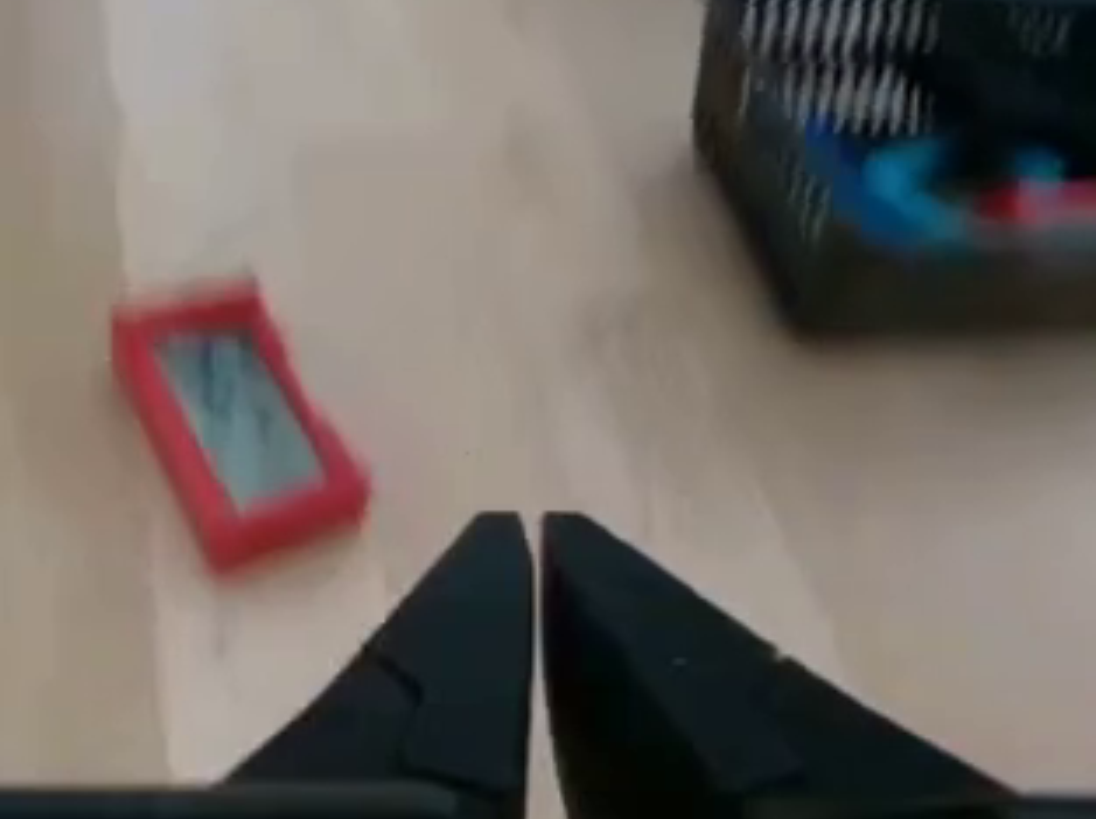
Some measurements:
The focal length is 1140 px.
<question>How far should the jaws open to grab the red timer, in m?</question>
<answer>0.035</answer>
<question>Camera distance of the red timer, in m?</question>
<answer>0.238</answer>
